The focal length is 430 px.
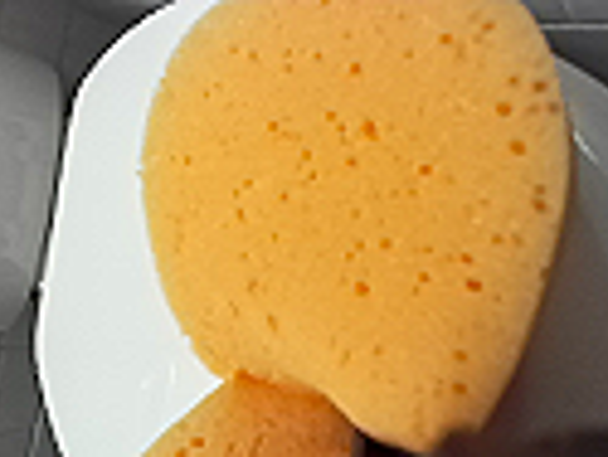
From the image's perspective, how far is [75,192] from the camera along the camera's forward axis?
0.401 m

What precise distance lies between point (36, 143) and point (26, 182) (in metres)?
0.045

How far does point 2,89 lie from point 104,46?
0.243 meters

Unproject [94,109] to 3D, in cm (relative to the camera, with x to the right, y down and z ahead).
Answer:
(-18.3, -10.4, 38.1)

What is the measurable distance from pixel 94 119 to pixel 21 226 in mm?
195

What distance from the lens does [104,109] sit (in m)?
0.373

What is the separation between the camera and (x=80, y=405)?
0.361m

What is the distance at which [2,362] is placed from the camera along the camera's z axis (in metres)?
0.700

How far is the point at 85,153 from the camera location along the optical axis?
0.394m

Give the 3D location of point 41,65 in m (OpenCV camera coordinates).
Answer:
(-0.308, -0.191, 0.513)

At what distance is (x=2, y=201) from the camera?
1.554ft

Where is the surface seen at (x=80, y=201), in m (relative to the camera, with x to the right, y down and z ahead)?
(-0.204, -0.024, 0.398)

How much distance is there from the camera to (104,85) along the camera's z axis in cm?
37.1

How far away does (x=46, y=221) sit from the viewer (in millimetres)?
505

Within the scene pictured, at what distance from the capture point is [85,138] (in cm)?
39.2
